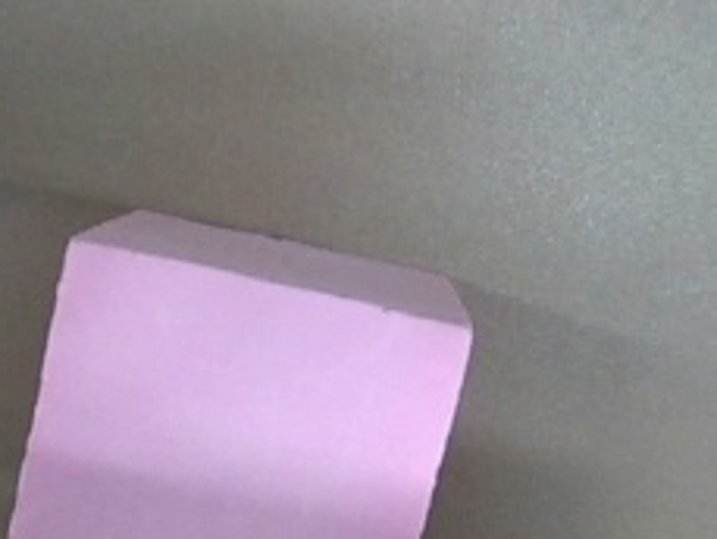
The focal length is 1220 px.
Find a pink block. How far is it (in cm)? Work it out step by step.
Pixel: (248, 396)
Edges: (39, 400), (434, 481)
Apparent size = √((434 - 39)² + (481 - 400)²) = 403 px
True size ≈ 6.2 cm
Depth = focal length × true size / apparent size = 1220 × 6.2 / 403 = 18.8 cm
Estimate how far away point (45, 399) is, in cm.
18.5
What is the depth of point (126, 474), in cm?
18.8
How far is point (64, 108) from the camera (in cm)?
23.5
